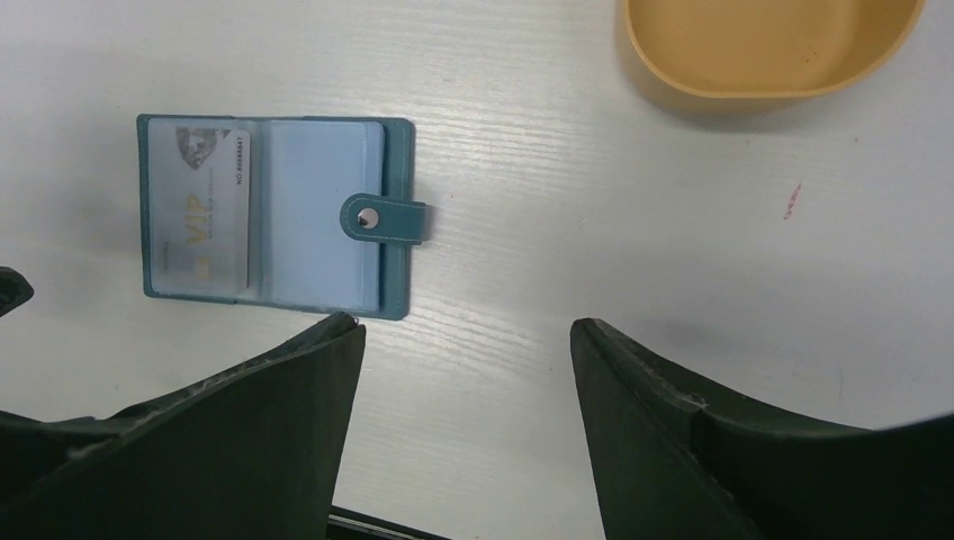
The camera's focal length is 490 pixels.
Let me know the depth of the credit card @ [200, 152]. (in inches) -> It's roughly 10.2 inches from the lens.
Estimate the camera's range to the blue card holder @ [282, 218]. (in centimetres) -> The blue card holder @ [282, 218] sits about 25.6 centimetres away.
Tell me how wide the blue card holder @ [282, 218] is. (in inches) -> Around 3.9 inches across.
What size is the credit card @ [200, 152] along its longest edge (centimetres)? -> My estimate is 9.3 centimetres.
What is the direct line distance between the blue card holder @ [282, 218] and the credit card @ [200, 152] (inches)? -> ~2.3 inches
